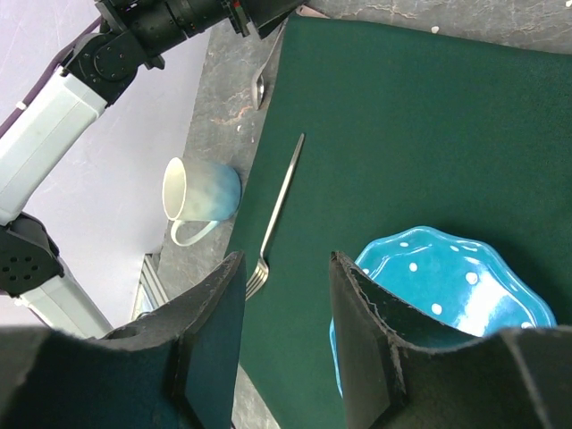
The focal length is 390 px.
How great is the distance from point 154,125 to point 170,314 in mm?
763

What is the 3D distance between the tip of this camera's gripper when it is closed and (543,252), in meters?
0.192

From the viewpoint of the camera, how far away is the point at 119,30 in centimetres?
41.3

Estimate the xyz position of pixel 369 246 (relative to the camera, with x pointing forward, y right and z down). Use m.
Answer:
(0.334, 0.072, 0.028)

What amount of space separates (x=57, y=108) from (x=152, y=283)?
0.519 m

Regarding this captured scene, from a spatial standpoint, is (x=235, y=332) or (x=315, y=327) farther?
(x=315, y=327)

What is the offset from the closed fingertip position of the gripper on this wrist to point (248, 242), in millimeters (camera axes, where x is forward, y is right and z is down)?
(376, -50, 21)

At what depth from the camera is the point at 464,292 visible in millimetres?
278

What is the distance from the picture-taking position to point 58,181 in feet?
2.428

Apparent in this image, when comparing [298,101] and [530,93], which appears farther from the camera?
[298,101]

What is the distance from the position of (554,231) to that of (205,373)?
24.9 centimetres

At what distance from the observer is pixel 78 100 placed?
0.416m

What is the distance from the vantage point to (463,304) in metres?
0.279

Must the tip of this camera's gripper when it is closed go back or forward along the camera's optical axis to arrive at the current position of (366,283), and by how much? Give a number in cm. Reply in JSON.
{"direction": "back", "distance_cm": 4.3}

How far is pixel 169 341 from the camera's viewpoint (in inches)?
2.52

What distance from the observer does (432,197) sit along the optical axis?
0.312 metres

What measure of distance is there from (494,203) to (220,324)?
0.245 meters

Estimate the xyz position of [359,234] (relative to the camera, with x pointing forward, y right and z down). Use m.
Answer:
(0.374, 0.072, 0.020)

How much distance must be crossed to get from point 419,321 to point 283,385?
421 mm

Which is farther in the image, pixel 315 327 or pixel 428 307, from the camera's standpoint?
pixel 315 327

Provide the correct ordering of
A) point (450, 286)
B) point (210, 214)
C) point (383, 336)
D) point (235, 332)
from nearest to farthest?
point (383, 336) < point (235, 332) < point (450, 286) < point (210, 214)

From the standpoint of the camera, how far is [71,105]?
41.5 centimetres

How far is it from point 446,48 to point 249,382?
46.0cm

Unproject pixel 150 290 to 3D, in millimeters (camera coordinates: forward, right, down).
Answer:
(858, -300, 168)

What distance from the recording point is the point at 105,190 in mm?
795

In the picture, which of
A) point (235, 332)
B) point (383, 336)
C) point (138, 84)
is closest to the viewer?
point (383, 336)

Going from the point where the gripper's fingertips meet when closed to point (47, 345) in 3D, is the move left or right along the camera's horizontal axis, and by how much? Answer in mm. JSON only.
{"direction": "left", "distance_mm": 21}
